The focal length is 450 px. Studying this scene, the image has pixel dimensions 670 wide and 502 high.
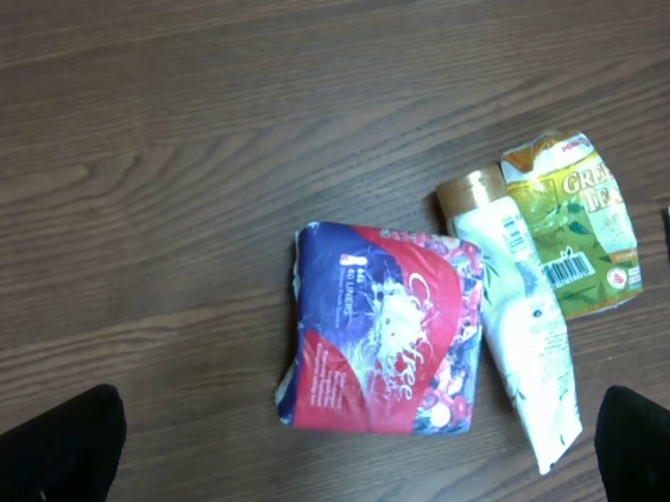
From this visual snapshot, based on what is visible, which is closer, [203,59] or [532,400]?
[532,400]

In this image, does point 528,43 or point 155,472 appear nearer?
point 155,472

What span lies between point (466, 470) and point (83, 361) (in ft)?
0.960

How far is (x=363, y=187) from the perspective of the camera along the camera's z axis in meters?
0.355

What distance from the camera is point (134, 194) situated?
346 millimetres

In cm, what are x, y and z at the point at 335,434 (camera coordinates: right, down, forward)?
(0.1, 13.5, 33.3)

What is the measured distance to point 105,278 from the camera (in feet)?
1.108

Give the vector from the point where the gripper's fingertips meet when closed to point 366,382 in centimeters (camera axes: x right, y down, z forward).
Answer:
(1.7, 4.7, 18.4)

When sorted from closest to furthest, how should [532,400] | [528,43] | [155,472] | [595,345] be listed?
1. [532,400]
2. [155,472]
3. [595,345]
4. [528,43]

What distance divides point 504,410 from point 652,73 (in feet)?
1.031

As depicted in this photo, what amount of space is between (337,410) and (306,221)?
14.2cm

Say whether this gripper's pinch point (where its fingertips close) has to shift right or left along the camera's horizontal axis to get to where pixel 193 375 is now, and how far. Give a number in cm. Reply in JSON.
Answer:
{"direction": "left", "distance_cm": 10.5}

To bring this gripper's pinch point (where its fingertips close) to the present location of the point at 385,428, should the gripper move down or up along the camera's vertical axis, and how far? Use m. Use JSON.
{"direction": "down", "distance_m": 0.078}

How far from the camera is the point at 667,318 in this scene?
13.96 inches

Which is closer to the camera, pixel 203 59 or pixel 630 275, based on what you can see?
pixel 630 275

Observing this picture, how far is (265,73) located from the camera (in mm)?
362

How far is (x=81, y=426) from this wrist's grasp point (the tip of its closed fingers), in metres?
0.049

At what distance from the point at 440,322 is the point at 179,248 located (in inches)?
7.77

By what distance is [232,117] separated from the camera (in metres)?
0.356

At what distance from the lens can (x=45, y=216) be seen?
34.1cm

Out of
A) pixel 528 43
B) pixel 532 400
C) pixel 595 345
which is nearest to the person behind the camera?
pixel 532 400

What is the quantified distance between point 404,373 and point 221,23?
30.3cm

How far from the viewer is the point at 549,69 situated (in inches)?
14.72

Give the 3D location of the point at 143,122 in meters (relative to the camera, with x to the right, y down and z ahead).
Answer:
(-0.147, -0.099, 0.353)

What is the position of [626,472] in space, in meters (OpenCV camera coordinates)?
(0.053, 0.040, 0.079)

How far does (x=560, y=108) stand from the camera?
370 millimetres

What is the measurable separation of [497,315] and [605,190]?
0.119 m
